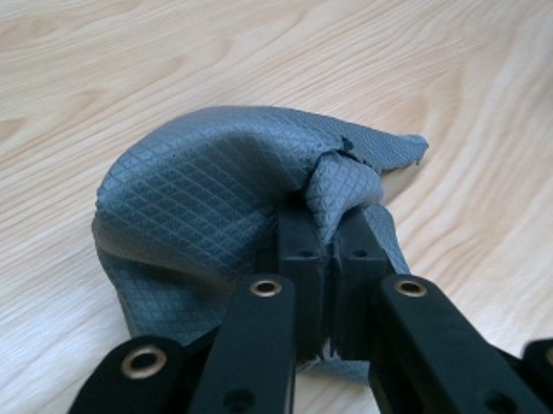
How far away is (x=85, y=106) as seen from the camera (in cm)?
17.5

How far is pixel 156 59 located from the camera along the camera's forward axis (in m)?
0.201

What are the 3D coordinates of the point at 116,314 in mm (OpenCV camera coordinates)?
(-54, 37, 127)

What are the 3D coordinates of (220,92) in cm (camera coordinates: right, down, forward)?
(-2.9, -6.0, 19.5)

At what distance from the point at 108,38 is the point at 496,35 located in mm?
271

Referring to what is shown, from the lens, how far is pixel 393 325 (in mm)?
64

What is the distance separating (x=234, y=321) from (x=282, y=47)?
0.201 metres

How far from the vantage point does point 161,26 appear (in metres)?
0.217

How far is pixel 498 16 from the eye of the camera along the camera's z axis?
29.7 cm

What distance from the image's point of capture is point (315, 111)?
19.9cm

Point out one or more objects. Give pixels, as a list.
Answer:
- cloth [206, 188]

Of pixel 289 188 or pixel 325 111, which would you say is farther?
pixel 325 111

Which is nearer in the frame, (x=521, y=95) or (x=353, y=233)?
(x=353, y=233)

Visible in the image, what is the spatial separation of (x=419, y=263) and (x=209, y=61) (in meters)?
0.151

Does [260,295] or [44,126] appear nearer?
[260,295]

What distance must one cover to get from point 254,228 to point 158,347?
44mm

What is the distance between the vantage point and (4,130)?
6.31 inches

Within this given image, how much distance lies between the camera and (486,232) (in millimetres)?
174
